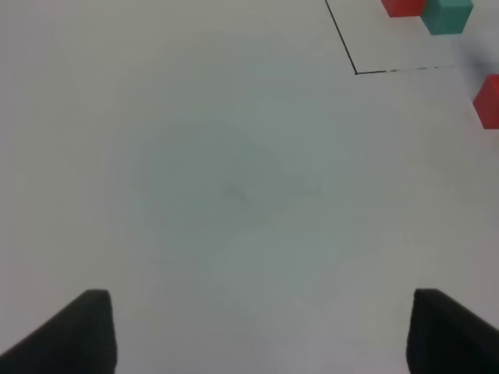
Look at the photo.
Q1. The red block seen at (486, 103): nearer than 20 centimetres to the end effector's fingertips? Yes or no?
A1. No.

